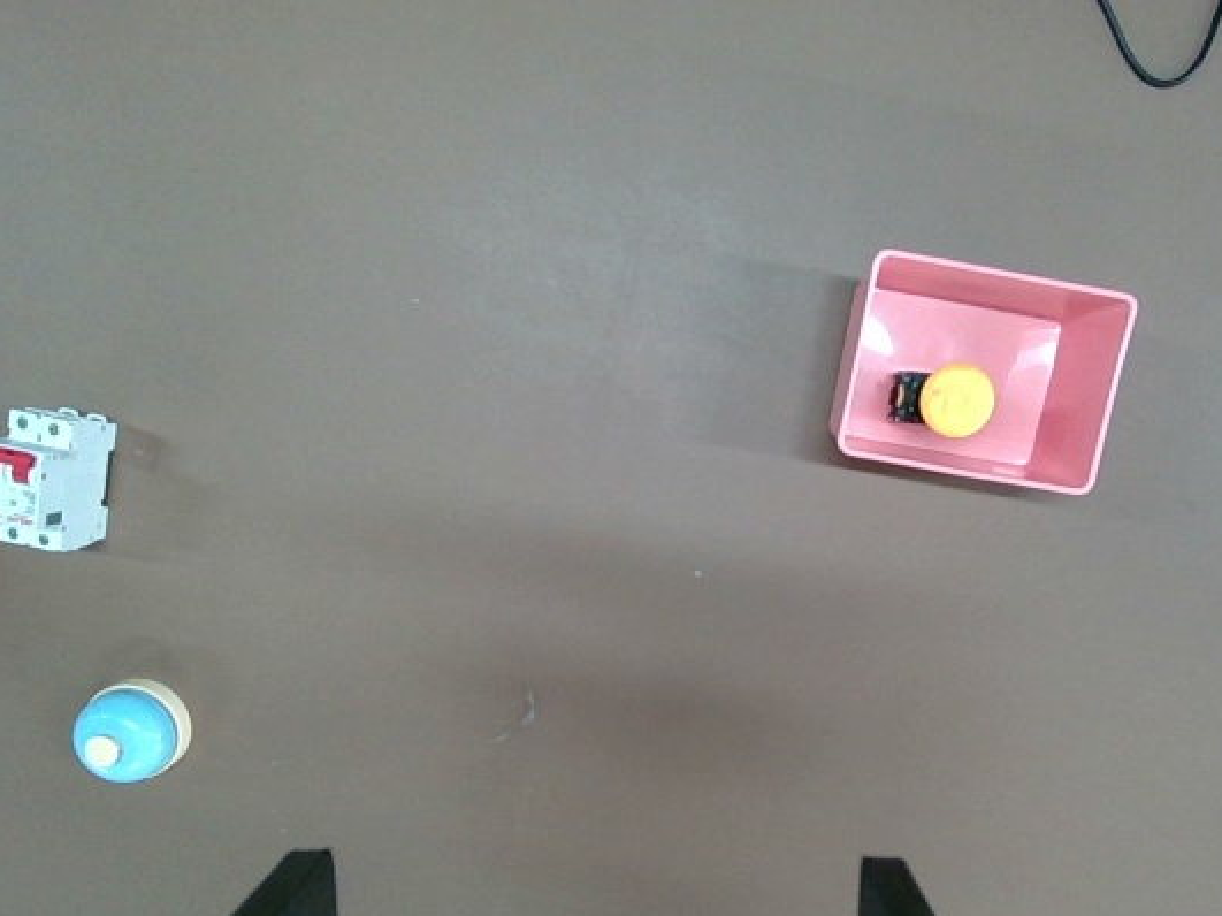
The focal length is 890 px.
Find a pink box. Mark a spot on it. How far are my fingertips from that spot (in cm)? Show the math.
Where the fingertips would meet: at (605, 880), depth: about 16.4 cm
Pink box: at (1075, 403), depth: about 51.5 cm
Forward = object depth - fingertip depth = 51.5 - 16.4 = 35.1 cm
Right of the fingertips: about 25.0 cm
Down from the fingertips: about -14.8 cm
Straight-line distance = sqrt(forward^2 + right^2 + down^2) = sqrt(35.1^2 + 25.0^2 + (-14.8)^2) = 45.6 cm
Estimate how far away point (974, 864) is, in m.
0.605
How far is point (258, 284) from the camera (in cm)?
52.8
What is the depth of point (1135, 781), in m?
0.596
